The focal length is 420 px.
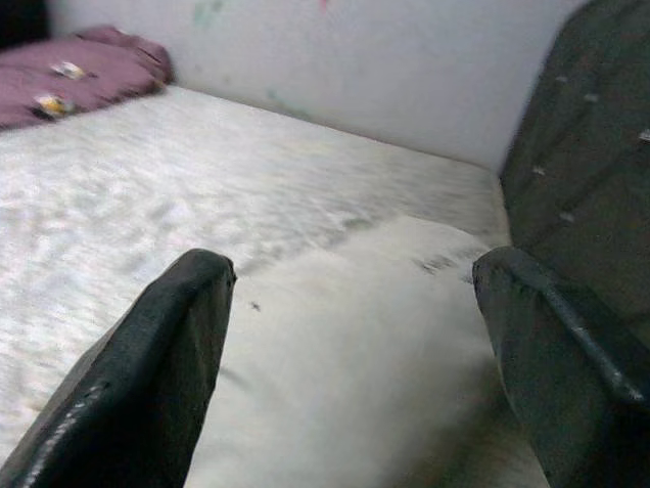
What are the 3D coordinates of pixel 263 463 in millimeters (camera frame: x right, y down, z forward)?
(-48, 169, 323)

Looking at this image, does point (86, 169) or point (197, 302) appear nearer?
point (197, 302)

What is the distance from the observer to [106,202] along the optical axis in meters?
0.84

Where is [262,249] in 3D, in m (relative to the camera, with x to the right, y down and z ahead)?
(-0.120, 0.010, 0.796)

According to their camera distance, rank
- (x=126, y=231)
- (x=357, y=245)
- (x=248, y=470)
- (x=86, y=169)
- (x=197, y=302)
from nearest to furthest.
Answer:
(x=197, y=302) → (x=248, y=470) → (x=357, y=245) → (x=126, y=231) → (x=86, y=169)

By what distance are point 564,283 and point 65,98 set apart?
1.44 meters

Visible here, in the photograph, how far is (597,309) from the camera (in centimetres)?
7.0

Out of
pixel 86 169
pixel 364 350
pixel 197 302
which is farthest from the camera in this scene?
pixel 86 169

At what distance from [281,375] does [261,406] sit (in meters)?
0.03

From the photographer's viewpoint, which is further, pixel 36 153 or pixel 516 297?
pixel 36 153

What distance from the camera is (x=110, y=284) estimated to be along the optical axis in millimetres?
652

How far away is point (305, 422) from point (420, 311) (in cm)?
18.4

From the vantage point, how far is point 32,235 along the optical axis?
72.3 centimetres

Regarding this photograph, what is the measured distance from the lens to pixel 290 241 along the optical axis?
83.1 centimetres

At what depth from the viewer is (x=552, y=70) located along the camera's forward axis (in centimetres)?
106.5

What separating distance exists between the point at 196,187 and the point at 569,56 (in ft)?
2.95

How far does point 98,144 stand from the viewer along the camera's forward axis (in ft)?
3.46

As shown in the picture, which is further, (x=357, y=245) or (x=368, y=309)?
(x=357, y=245)

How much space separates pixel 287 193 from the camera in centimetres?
99.1

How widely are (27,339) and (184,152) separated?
0.66m

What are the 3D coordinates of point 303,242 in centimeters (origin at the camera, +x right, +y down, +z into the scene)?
(-4.4, -0.2, 83.4)

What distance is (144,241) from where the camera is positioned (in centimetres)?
75.5

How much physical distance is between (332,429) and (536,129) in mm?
978
